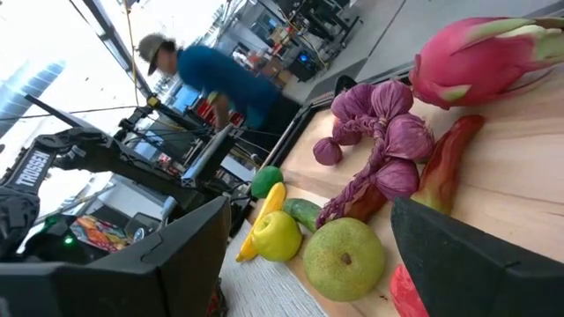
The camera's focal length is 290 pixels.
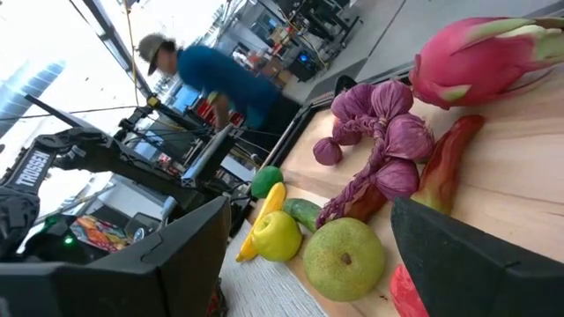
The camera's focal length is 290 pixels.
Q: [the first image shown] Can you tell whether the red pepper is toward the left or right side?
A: Right
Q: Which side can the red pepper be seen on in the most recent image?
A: Right
